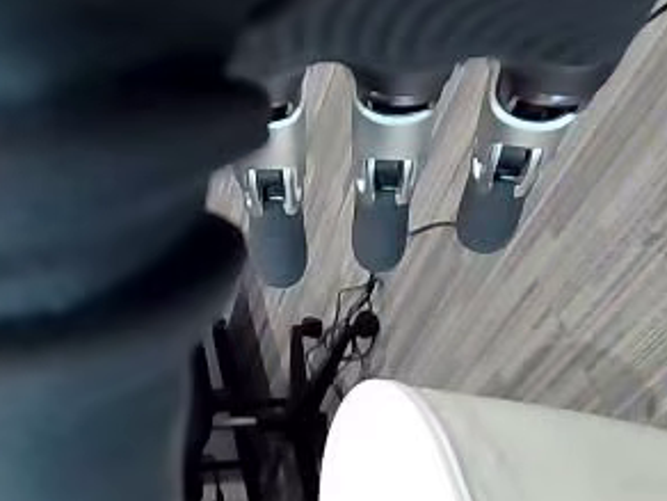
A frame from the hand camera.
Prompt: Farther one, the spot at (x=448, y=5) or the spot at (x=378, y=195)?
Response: the spot at (x=378, y=195)

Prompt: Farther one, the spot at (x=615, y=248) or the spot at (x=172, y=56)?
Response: the spot at (x=615, y=248)

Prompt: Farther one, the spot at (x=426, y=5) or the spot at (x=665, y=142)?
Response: the spot at (x=665, y=142)

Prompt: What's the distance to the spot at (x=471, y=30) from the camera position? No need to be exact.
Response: around 8cm

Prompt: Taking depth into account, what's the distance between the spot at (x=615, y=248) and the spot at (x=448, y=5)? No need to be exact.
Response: around 100cm

